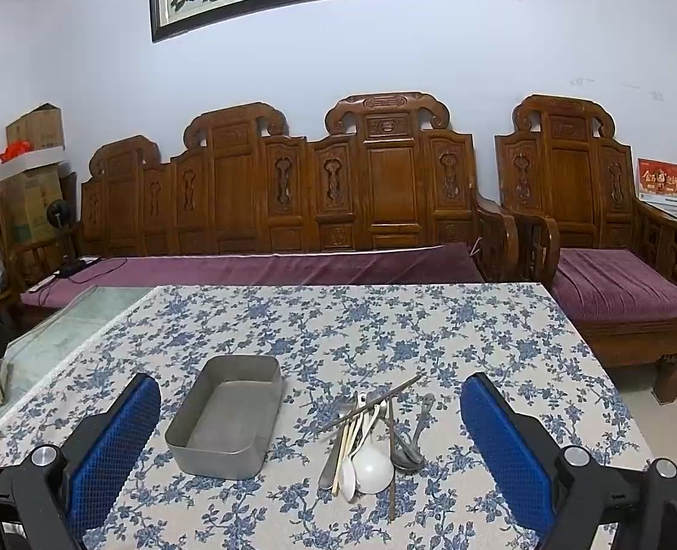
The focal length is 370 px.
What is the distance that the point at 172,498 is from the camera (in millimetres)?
363

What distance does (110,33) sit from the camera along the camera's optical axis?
58.04 inches

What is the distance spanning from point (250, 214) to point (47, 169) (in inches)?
52.71

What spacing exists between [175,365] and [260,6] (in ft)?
5.171

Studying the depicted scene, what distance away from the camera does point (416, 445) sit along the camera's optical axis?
1.438ft

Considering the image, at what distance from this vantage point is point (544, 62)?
48.79 inches

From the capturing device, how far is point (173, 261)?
5.281 feet

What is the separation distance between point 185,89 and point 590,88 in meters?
1.921

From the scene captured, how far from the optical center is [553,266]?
0.900 metres

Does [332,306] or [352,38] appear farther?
[352,38]

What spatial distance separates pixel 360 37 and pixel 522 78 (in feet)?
2.373

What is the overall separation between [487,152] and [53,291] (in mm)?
2034

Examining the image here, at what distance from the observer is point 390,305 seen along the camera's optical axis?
816 millimetres

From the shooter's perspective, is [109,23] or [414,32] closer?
[414,32]

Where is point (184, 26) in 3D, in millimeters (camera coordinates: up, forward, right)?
(1243, 1421, -740)

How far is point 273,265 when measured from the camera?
1423mm

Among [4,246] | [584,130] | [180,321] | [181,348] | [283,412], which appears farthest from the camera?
[4,246]

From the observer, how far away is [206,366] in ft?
1.809

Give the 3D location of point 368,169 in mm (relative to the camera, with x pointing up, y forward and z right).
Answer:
(439, 1499, 130)

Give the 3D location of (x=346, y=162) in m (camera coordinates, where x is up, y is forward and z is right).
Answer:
(0.472, 1.512, 0.036)

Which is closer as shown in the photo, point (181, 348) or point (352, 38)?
point (181, 348)

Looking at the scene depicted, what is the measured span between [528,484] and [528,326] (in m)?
0.692

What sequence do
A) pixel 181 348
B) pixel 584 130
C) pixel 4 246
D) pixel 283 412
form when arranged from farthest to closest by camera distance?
pixel 4 246, pixel 584 130, pixel 181 348, pixel 283 412
